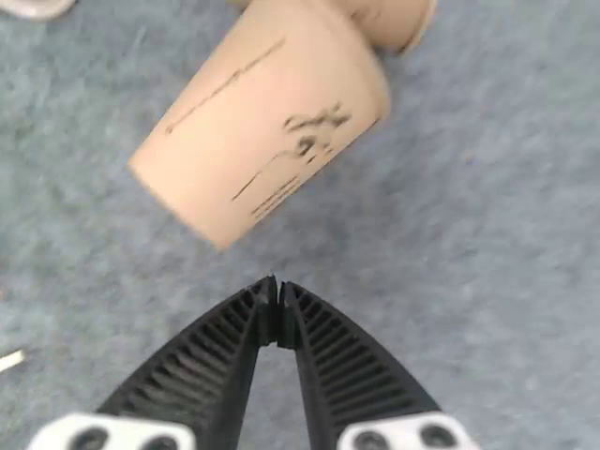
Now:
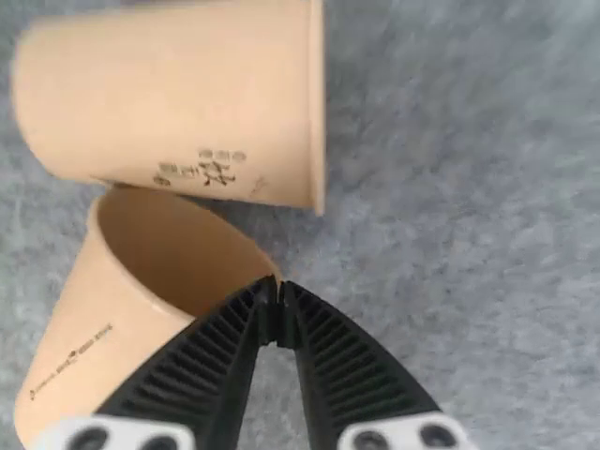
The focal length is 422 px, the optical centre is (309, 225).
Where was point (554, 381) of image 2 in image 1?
[556, 273]
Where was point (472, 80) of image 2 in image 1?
[491, 29]
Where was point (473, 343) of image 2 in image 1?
[494, 228]
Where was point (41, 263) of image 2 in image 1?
[143, 92]
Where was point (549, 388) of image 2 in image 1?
[553, 280]
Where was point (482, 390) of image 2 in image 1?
[501, 273]
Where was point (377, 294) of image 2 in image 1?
[422, 172]
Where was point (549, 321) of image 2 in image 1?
[549, 219]
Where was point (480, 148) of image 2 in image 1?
[497, 75]
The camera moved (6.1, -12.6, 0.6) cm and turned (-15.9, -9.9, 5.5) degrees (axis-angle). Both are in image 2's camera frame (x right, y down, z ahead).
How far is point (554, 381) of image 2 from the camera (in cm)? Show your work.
Match in image 1: (556, 273)
Lens distortion: small
Without the rotation = (556, 273) rotated by (15.9, 9.9, -5.5) degrees = (670, 122)
Disparity in y = 122 - 381 = -259 px
Pixels from centre = 122 - 225 = -103 px
Depth = (focal length * move down - pixels from centre * move ahead) / disparity = (422 * (-12.6) - (-103) * 0.6) / (-259) = (-5317.2 - (-61.8)) / (-259) = -5255.4 / (-259) = 20.3 cm
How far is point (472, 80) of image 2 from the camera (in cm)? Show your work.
Match in image 1: (491, 29)
Lens distortion: small
Without the rotation = (491, 29) rotated by (15.9, 9.9, -5.5) degrees = (606, -202)
Disparity in y = -202 - 80 = -282 px
Pixels from centre = -202 - 225 = -427 px
Depth = (focal length * move down - pixels from centre * move ahead) / disparity = (422 * (-12.6) - (-427) * 0.6) / (-282) = (-5317.2 - (-256.2)) / (-282) = -5061 / (-282) = 17.9 cm
